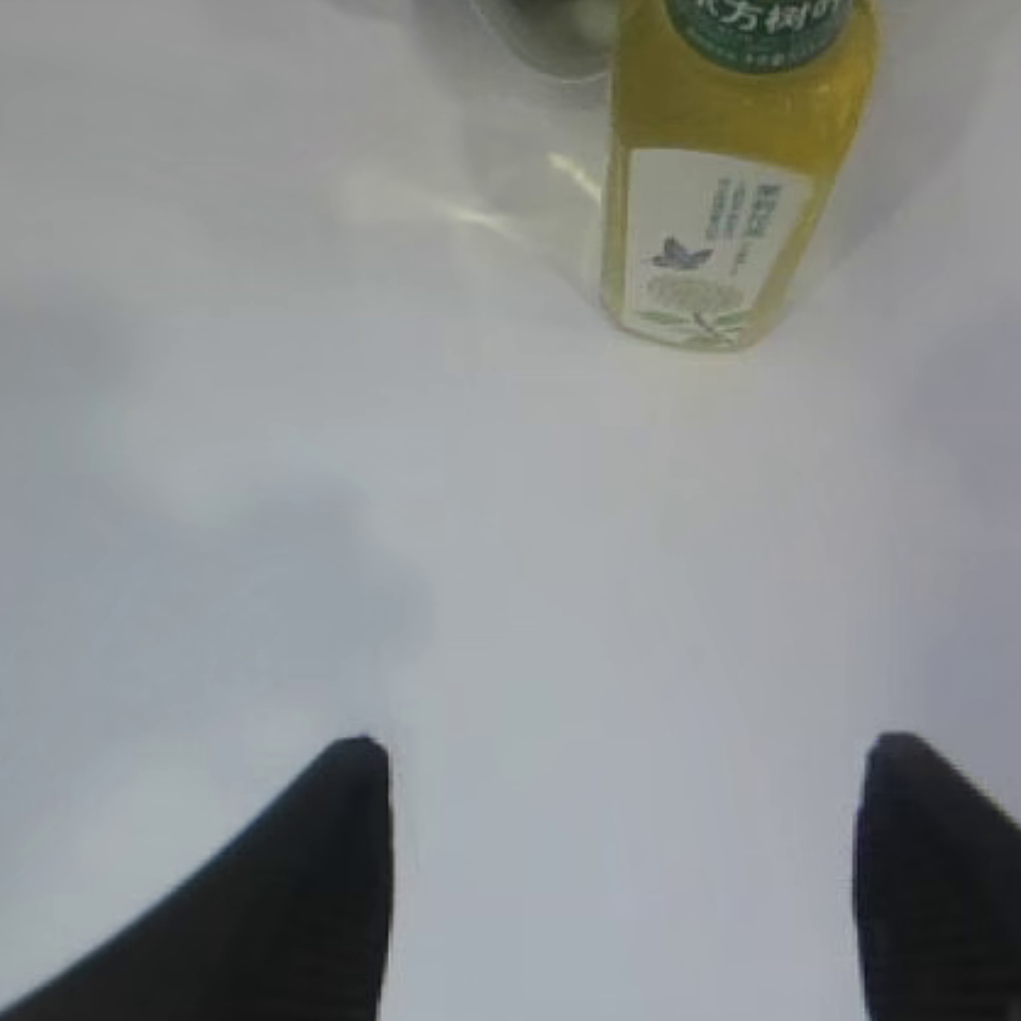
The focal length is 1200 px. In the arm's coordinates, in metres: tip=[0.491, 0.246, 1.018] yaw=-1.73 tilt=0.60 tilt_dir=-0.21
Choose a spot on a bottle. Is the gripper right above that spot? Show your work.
Bottle: pixel (743, 64)
Going straight down, the gripper lands at: (582, 795)
Offset right in the picture ~ 0.028 m
Offset up in the picture ~ 0.149 m
Picture right, in the arm's axes = (cos(yaw), sin(yaw)) = (cos(-1.73), sin(-1.73)) = (-0.159, -0.987)
Picture up, in the arm's axes = (-sin(yaw), cos(yaw)) = (0.987, -0.159)
Move = offset right * picture right + offset up * picture up = 0.028 * (-0.159, -0.987) + 0.149 * (0.987, -0.159) = (0.143, -0.051) m
Target = tip + move = (0.491, 0.246) + (0.143, -0.051) = (0.634, 0.195) m
Length of the move = sqrt(0.143**2 + (-0.051)**2) = 0.152 m
Lined up (within 0.02 m)? 0.152 >= 0.02, so no
